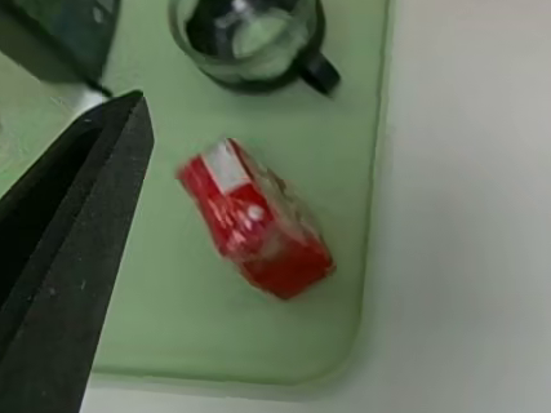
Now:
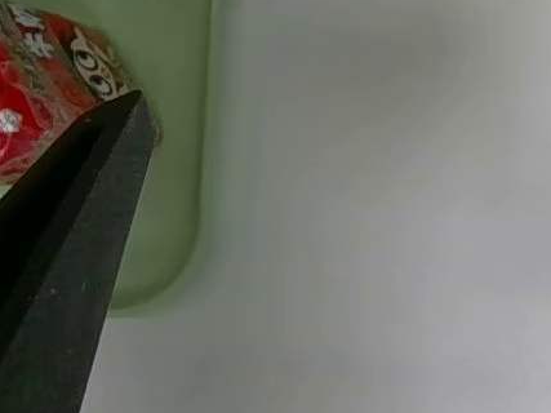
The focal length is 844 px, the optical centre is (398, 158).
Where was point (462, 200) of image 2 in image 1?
out of view
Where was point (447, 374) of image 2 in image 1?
out of view
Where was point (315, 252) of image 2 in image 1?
[443, 348]
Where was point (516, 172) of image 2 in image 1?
out of view
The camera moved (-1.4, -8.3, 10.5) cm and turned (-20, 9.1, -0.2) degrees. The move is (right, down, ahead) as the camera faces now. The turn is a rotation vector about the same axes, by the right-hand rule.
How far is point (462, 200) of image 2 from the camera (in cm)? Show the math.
Match in image 1: out of view, so can't triangulate
Depth: about 29.2 cm
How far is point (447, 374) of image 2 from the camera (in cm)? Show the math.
Match in image 1: out of view, so can't triangulate
Depth: about 28.9 cm
